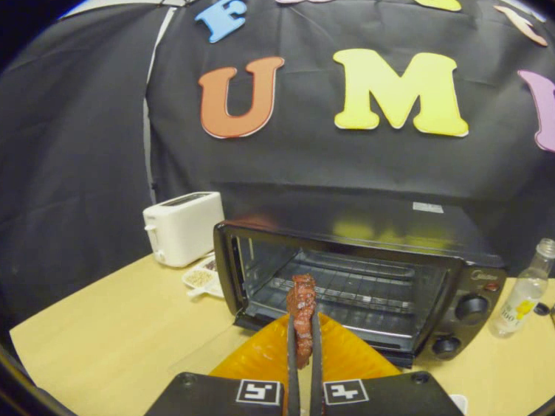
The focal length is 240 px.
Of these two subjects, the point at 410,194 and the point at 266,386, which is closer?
the point at 266,386

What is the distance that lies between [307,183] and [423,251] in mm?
490

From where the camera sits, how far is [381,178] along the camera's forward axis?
56.6 centimetres

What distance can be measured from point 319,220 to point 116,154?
0.81 metres

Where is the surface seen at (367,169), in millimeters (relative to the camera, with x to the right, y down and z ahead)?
(231, -118, 579)

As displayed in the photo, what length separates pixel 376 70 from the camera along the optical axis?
0.51 meters

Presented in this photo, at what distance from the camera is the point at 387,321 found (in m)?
0.29

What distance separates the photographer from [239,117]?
0.68 m

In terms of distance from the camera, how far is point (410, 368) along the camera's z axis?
7.79 inches

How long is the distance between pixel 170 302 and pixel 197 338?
0.14 m

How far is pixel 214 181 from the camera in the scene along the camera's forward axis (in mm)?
772

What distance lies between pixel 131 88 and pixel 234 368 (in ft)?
3.25

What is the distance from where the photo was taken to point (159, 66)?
0.63 meters

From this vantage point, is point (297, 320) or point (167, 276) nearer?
point (297, 320)

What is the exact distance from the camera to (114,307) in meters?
0.40

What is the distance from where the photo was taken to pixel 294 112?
63.3 centimetres

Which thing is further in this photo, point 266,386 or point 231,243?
point 231,243

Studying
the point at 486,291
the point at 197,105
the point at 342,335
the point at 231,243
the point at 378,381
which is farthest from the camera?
the point at 197,105

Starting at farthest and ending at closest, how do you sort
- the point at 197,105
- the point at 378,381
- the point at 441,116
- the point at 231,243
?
the point at 197,105 → the point at 441,116 → the point at 231,243 → the point at 378,381

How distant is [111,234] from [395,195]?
1.02 meters

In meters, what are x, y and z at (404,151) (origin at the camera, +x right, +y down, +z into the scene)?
(0.317, -0.169, 0.523)

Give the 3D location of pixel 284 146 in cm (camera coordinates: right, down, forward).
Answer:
(1.8, -20.2, 66.4)

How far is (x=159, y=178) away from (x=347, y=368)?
0.90 metres
